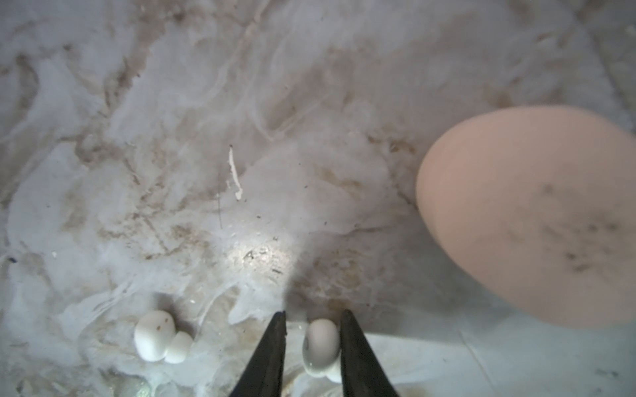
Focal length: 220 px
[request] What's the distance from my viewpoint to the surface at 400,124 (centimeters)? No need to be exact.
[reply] 7
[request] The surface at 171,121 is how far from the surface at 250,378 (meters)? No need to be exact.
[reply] 0.08
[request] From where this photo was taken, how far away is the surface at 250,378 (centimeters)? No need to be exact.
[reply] 6
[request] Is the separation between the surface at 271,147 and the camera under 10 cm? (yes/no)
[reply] Yes.
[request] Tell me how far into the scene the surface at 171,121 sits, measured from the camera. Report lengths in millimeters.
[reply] 83
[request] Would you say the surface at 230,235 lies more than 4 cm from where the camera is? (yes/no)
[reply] Yes.
